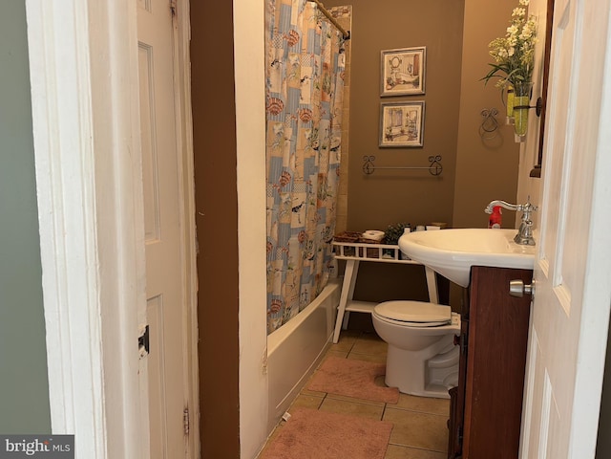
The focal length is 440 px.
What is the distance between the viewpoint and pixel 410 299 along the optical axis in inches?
126

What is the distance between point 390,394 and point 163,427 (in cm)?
133

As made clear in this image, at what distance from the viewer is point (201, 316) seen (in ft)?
5.43

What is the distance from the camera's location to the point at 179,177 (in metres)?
1.53

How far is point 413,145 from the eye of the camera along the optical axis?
3066mm

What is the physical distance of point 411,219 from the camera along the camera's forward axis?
3.13 meters

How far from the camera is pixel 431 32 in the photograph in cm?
294

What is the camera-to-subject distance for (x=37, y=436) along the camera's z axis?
70 centimetres

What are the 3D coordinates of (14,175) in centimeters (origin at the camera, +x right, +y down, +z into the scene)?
(-43, -8, 66)

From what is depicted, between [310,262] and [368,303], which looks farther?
[368,303]

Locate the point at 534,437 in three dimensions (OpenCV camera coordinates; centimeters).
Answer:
(48, 43, 93)

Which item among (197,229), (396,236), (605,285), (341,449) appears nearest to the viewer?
(605,285)

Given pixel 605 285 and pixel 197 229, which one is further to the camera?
pixel 197 229

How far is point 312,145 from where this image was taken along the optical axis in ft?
8.55

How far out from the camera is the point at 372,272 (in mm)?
3287

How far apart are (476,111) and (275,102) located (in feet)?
4.35

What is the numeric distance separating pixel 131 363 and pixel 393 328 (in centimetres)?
179

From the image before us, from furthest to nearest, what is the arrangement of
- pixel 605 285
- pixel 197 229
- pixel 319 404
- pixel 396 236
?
pixel 396 236
pixel 319 404
pixel 197 229
pixel 605 285

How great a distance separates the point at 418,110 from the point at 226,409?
7.46 ft

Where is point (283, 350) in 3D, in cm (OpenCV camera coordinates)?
(-11, 59, 215)

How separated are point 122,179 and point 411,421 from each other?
196 centimetres

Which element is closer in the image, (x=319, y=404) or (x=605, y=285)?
(x=605, y=285)

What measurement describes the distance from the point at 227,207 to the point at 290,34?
108cm
